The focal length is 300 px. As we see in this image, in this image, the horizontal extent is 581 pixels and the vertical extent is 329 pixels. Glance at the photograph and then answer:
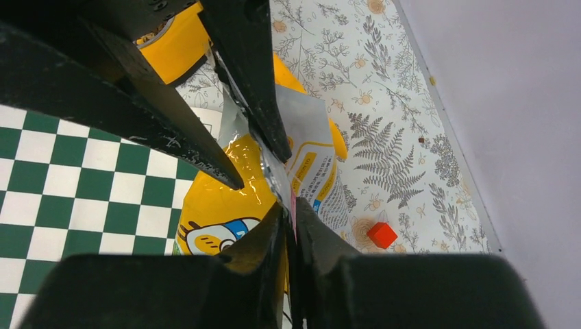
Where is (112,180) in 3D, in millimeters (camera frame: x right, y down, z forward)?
(-222, 16, 362)

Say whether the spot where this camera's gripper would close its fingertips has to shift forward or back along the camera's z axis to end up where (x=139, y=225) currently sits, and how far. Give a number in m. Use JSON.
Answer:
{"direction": "forward", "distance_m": 0.211}

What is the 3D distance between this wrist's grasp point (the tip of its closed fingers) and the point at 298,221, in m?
0.038

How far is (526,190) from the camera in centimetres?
39.2

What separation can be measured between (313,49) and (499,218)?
0.379m

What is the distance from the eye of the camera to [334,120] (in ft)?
1.400

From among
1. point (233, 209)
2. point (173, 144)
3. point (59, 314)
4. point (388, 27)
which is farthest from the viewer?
point (388, 27)

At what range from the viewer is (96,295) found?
0.031m

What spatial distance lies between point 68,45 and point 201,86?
355 millimetres

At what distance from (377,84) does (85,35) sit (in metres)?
0.428

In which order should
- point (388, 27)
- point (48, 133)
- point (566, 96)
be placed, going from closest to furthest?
point (566, 96), point (48, 133), point (388, 27)

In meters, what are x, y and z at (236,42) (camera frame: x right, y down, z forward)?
(-0.017, -0.037, 0.087)

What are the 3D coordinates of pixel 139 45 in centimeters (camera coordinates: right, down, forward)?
(-18.2, -14.4, 34.7)

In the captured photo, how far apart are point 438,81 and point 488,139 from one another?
0.394 ft

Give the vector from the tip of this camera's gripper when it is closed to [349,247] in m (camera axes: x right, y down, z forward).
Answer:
(0.017, 0.005, -0.062)

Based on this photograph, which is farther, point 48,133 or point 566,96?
point 48,133

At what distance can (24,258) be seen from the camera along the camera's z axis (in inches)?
13.12

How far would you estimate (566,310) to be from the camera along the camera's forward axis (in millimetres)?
394

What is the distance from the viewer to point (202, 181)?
0.185m

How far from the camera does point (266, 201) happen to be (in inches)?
6.75

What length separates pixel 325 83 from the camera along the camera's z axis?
43.3 cm

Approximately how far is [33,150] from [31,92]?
0.383 meters

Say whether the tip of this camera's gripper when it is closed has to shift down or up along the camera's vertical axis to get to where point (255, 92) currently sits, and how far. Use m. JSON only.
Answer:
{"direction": "up", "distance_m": 0.045}

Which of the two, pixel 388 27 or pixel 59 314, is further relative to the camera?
pixel 388 27

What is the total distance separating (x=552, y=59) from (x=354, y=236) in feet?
0.982

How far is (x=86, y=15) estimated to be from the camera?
8.8 centimetres

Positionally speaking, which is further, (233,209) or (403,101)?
(403,101)
